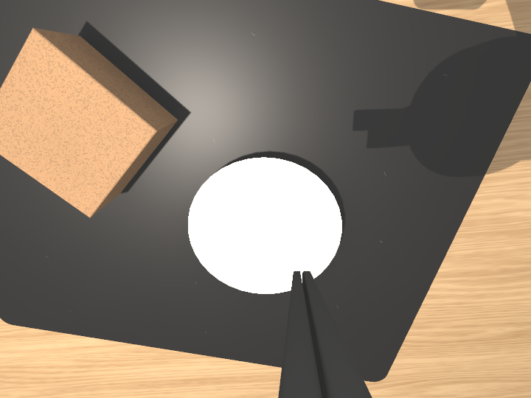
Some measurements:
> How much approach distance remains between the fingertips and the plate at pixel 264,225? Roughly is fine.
Approximately 18 cm.
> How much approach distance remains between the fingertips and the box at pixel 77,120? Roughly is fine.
Approximately 13 cm.
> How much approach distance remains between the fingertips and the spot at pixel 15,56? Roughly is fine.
Approximately 19 cm.
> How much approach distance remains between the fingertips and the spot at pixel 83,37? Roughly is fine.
Approximately 19 cm.
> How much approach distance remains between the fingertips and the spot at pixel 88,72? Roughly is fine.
Approximately 14 cm.
